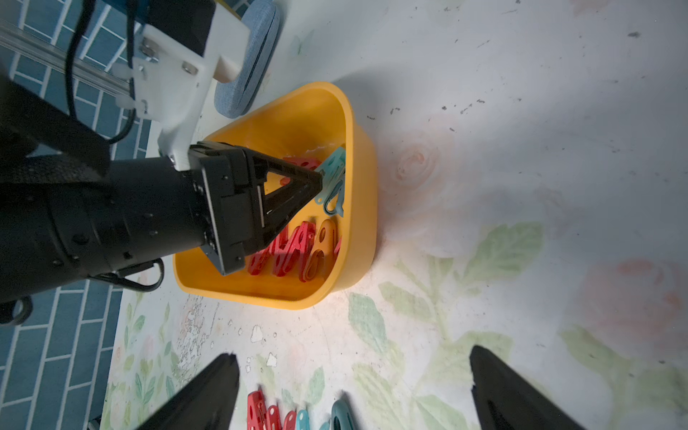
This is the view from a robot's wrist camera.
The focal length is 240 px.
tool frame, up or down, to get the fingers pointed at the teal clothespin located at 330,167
Move up.
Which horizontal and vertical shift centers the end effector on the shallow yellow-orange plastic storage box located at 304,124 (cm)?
4.4 cm left and 6.2 cm up.
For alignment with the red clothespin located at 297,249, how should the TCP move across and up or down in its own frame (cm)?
Shift 5.3 cm left and 5.1 cm down.
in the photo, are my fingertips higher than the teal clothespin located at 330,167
No.
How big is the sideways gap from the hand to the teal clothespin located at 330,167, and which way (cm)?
1.6 cm left, roughly.
